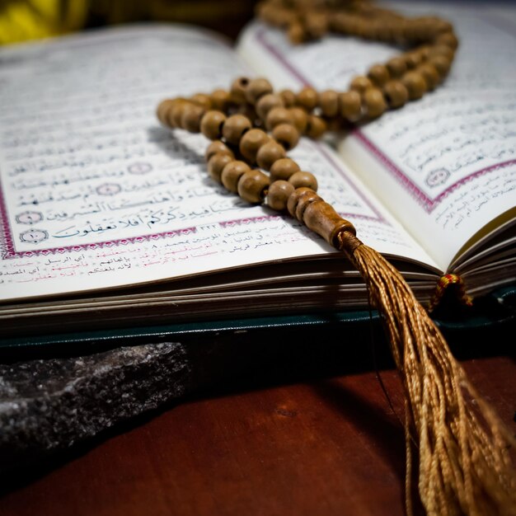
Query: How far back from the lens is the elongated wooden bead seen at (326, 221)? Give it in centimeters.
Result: ~30.4 cm.
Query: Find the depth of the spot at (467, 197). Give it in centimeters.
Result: ~33.1 cm.
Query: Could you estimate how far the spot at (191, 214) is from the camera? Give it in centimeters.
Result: ~32.8 cm.
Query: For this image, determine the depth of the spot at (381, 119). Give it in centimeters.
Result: ~39.8 cm.
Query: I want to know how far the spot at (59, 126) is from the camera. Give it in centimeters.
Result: ~40.0 cm.
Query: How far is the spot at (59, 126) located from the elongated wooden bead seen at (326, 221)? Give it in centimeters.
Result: ~14.8 cm.
